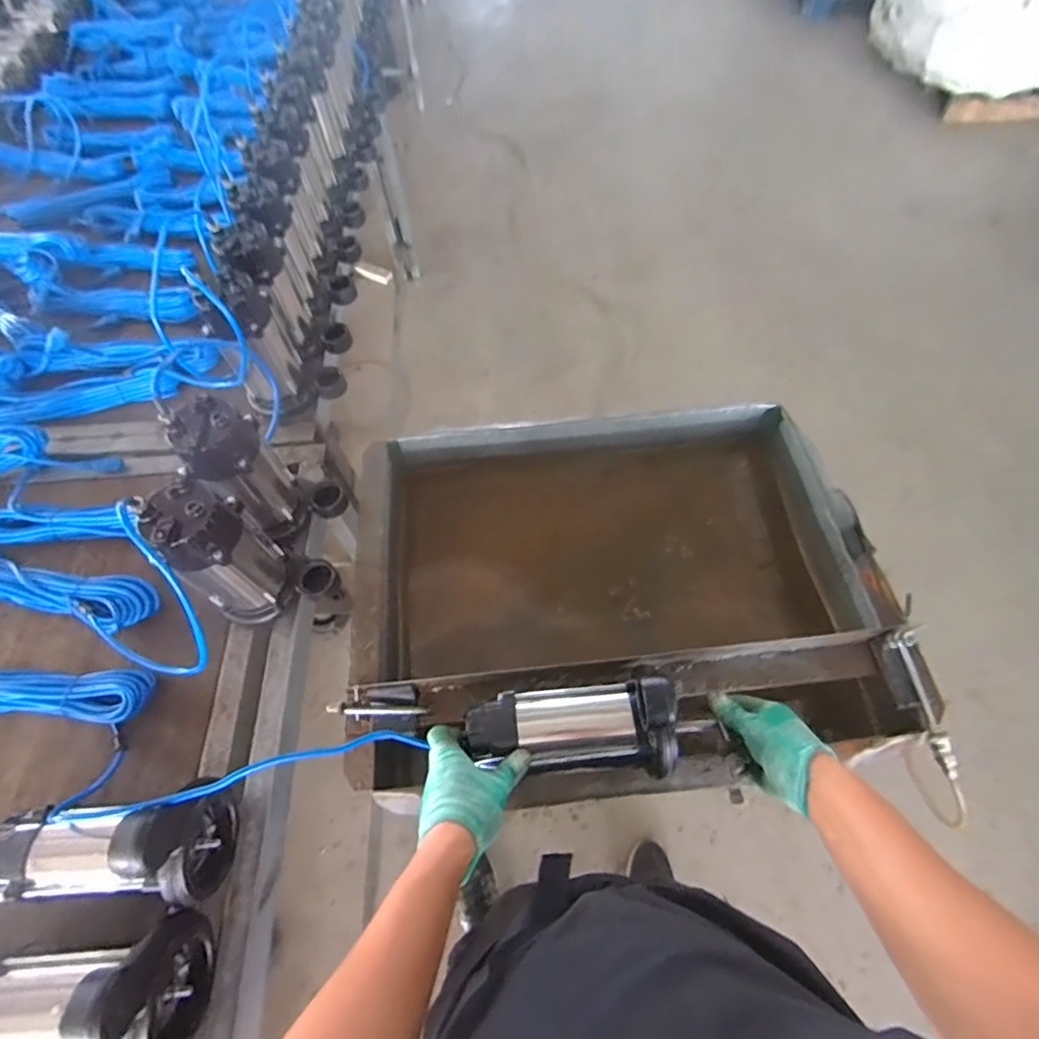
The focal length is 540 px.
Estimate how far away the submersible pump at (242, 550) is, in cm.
70.2
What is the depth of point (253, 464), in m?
0.720
